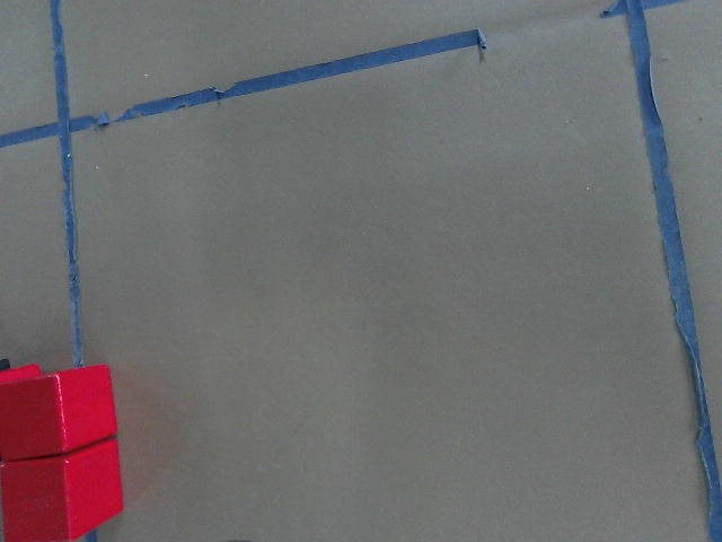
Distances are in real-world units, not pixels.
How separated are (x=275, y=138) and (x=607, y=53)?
21.5 cm

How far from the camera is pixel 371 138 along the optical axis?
342 mm

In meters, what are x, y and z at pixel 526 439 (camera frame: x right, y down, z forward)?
(0.098, 0.102, 0.311)

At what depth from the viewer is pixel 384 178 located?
0.339m

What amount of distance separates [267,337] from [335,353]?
4.8 cm

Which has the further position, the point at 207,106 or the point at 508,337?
the point at 207,106

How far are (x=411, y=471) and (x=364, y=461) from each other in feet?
0.097

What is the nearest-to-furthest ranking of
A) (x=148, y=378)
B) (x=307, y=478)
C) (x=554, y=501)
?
(x=554, y=501) < (x=307, y=478) < (x=148, y=378)

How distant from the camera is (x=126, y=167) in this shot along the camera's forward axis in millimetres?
379

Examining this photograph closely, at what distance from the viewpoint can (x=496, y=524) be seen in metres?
0.312

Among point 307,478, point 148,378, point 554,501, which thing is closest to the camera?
point 554,501

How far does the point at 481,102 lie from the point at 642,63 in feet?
0.313

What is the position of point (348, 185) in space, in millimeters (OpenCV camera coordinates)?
(-10, -55, 344)

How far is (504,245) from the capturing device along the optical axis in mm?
320

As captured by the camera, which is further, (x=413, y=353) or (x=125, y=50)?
(x=125, y=50)

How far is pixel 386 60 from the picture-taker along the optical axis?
0.343 meters

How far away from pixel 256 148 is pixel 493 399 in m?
0.226

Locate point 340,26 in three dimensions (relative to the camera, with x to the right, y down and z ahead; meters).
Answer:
(-0.015, -0.163, 0.351)

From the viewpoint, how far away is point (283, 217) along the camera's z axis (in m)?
0.352

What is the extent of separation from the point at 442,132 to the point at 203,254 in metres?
0.181

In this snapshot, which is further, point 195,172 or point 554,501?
point 195,172

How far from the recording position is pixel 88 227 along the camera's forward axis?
383 mm

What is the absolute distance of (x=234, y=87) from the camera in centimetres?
36.5
